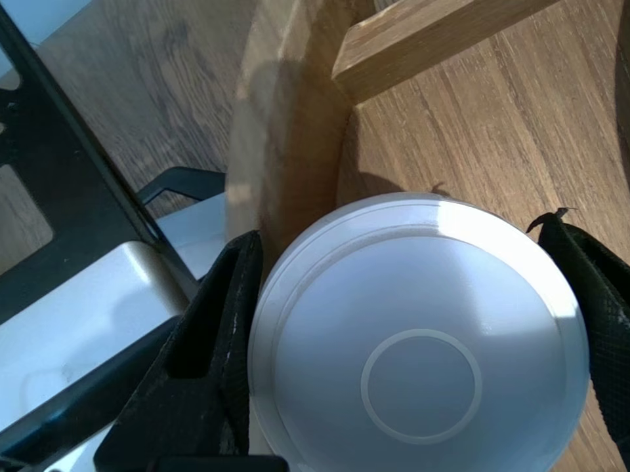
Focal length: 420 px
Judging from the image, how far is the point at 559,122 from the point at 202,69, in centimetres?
73.9
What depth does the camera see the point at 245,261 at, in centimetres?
9.7
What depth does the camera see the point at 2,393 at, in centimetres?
25.1
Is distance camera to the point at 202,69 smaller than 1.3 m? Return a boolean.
True
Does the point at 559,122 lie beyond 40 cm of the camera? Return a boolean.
False
